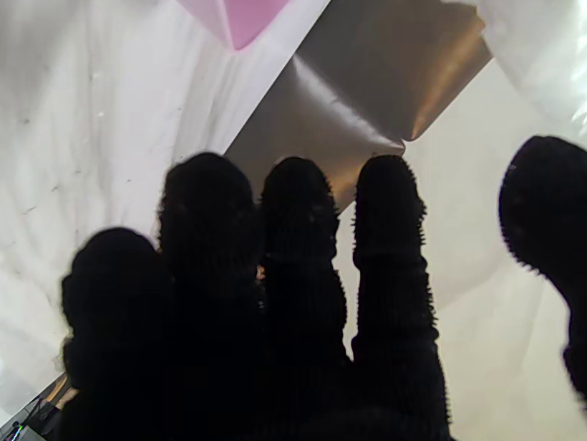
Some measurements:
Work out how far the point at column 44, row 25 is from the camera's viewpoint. 16.0 centimeters.
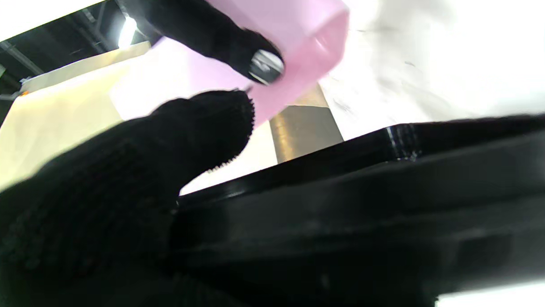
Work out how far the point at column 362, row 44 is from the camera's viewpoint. 31.6 centimeters.
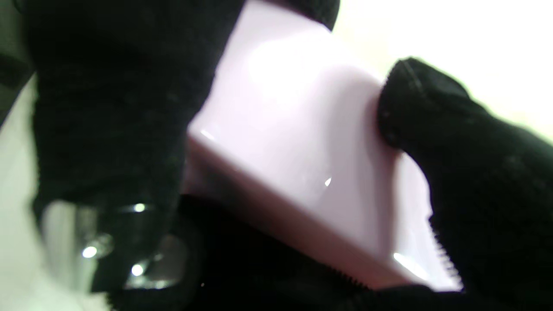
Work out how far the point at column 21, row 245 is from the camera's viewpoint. 13.9 centimeters.
